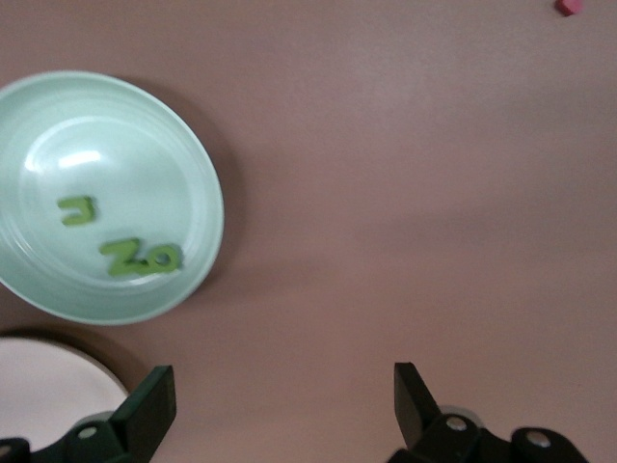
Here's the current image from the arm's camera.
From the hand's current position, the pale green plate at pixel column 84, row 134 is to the left.
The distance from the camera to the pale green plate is 0.292 m.
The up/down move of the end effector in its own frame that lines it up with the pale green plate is 0.122 m up.
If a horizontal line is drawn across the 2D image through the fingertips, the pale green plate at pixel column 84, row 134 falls above it.
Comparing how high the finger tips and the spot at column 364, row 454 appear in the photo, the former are higher.
